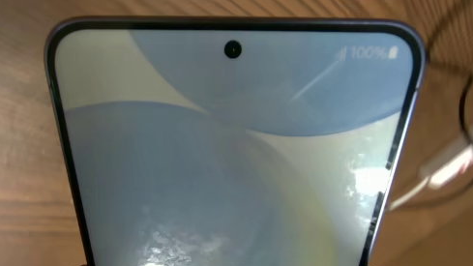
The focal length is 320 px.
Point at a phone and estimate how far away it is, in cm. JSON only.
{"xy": [232, 118], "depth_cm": 6.7}
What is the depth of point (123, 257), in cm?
8.2
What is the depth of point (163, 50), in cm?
6.2
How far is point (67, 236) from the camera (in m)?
0.290
